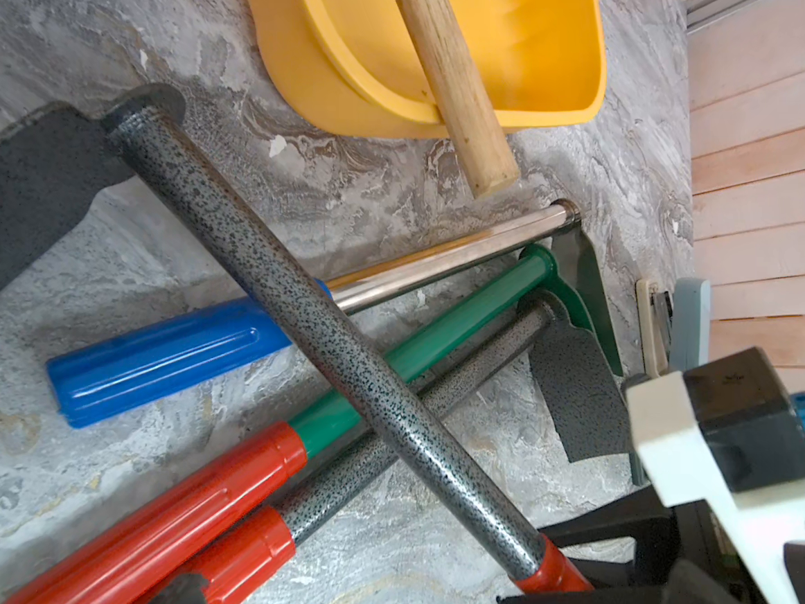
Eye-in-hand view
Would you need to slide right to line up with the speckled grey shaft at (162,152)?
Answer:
No.
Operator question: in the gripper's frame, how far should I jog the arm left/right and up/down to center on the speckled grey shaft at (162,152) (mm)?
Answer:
It's 90 millimetres left and 65 millimetres up in the gripper's frame.
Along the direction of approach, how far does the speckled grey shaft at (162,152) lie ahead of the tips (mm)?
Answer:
Close to 100 millimetres.
